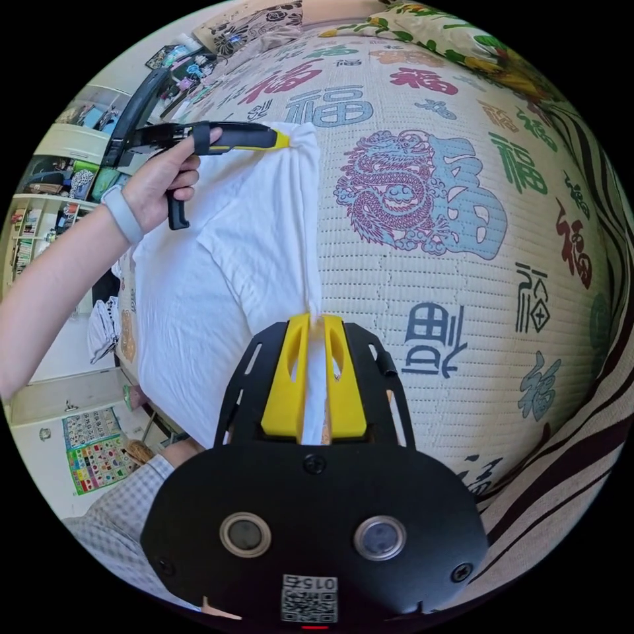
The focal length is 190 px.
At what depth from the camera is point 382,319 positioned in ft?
0.55

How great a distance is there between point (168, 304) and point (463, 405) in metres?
0.47

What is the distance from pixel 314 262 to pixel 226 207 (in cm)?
17.1

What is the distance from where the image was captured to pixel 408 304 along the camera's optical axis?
157 mm

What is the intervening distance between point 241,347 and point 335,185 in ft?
0.72

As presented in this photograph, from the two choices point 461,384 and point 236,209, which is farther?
point 236,209

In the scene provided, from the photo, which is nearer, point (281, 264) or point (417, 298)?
point (417, 298)

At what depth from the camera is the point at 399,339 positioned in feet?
0.53

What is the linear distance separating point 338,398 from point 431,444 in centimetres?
17.6

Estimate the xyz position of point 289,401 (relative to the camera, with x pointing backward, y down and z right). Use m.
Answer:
(-0.068, 0.031, -0.011)

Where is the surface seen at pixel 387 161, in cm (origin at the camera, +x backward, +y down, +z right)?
(-15.0, -17.5, 7.6)

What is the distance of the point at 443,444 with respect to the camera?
14.8 cm

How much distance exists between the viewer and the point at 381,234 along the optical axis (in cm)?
16.0

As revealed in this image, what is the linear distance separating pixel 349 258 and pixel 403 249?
0.172ft

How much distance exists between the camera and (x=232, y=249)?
0.723 feet

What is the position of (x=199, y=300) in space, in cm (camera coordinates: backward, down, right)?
(-25.0, -3.1, -18.1)

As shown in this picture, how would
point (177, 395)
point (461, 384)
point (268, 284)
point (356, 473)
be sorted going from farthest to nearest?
point (177, 395)
point (268, 284)
point (461, 384)
point (356, 473)

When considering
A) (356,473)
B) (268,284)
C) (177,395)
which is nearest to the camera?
(356,473)

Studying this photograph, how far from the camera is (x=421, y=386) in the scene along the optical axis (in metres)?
0.16

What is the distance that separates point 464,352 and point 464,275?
0.07 metres

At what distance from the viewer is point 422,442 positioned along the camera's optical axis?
15.6 centimetres

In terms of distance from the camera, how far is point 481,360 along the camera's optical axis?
138mm
